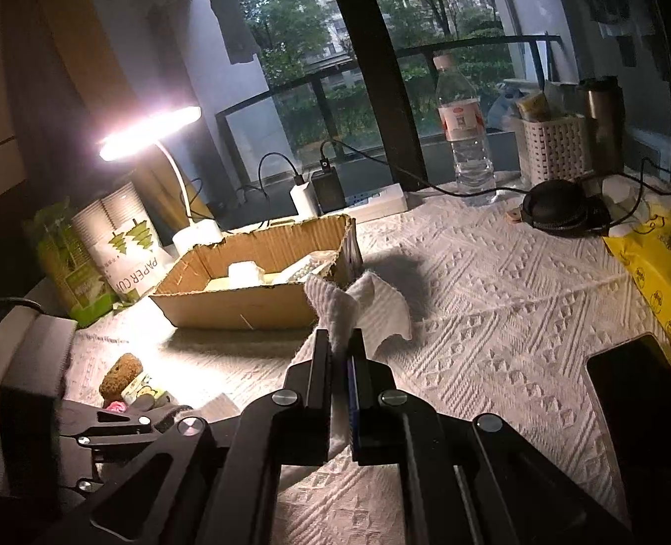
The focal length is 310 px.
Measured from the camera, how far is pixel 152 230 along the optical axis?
51.1 centimetres

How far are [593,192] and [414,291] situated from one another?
278 mm

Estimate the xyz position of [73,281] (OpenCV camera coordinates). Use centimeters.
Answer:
(-52.1, 2.6, 44.6)

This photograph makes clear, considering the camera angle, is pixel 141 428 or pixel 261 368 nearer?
pixel 141 428

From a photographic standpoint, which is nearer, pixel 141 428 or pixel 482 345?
pixel 141 428

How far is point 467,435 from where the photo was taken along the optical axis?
0.217 ft

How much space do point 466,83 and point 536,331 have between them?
0.329 metres

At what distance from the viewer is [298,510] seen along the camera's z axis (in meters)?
0.156

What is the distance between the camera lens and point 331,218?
365mm

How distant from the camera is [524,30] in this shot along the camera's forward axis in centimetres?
142.5

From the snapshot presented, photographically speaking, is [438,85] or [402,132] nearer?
[438,85]

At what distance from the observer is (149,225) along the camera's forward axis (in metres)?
0.505

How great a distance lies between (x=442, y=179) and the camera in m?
0.566

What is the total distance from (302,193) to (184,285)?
23.3cm

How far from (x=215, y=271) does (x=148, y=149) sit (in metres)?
0.333

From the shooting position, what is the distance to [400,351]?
0.822 feet

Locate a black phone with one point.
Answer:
[648, 428]

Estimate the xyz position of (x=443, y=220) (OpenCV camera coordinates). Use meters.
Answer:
(0.153, -0.073, 0.414)
